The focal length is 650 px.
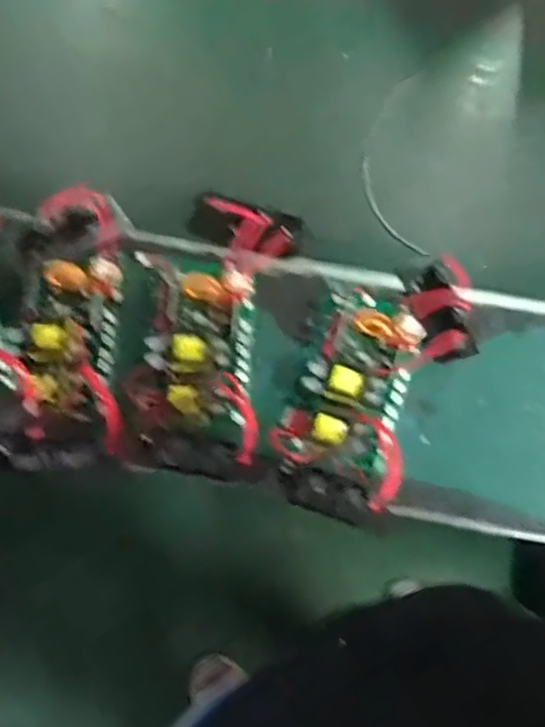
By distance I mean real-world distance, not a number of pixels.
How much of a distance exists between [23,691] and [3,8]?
4.678 feet

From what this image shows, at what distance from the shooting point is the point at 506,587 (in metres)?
1.177

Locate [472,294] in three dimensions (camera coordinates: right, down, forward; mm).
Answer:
(242, -84, 790)

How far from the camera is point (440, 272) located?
797 mm

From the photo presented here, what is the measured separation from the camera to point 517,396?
76.1 cm

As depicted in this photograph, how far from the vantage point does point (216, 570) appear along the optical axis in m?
1.229

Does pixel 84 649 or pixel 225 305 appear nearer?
pixel 225 305

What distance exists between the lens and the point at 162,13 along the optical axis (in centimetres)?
118.8

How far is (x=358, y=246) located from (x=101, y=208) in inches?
25.84

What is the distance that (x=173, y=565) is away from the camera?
1.204 meters

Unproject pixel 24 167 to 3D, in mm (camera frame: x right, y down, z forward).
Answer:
(-529, -417, 1397)

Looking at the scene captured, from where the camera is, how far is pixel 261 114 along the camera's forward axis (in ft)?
4.161

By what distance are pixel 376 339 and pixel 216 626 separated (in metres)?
0.694

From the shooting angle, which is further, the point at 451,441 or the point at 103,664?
the point at 103,664

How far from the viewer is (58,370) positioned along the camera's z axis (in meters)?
0.738

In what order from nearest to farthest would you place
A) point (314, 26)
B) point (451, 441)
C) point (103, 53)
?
point (451, 441) → point (314, 26) → point (103, 53)

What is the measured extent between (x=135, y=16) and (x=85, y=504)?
0.896 m

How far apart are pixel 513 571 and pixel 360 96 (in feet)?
2.962

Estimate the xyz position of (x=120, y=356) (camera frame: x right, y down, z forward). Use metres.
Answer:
(-0.177, -0.008, 0.767)

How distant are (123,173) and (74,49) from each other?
249mm

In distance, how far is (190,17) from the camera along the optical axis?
1.182m

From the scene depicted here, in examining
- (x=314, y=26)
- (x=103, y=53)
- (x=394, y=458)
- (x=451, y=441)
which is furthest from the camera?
(x=103, y=53)

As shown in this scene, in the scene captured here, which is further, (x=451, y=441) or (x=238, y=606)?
(x=238, y=606)
